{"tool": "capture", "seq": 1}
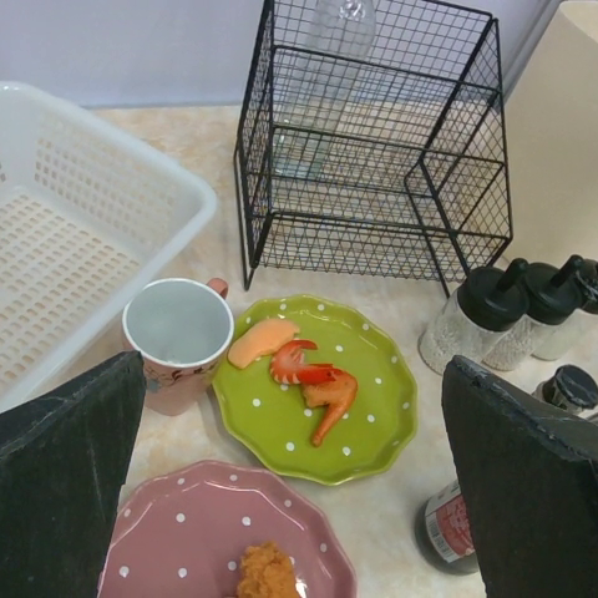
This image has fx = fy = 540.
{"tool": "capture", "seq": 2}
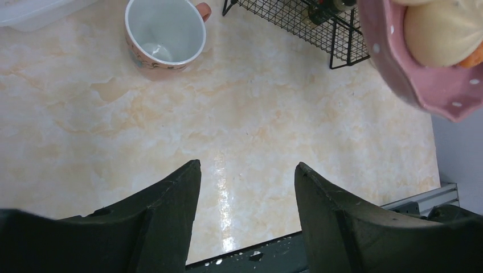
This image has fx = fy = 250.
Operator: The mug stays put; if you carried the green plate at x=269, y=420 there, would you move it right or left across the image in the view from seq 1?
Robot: Left.
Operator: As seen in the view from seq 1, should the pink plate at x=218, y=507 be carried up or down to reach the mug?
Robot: Up.
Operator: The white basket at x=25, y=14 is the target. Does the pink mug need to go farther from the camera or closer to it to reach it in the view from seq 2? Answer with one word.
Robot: Closer.
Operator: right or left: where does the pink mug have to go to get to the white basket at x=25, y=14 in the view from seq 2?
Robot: Left.
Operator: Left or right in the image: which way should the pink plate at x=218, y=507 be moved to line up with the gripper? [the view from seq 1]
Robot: Right.
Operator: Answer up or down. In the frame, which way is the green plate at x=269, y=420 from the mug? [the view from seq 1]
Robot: Down.
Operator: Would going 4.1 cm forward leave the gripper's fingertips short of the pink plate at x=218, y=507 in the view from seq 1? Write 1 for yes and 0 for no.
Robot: 1
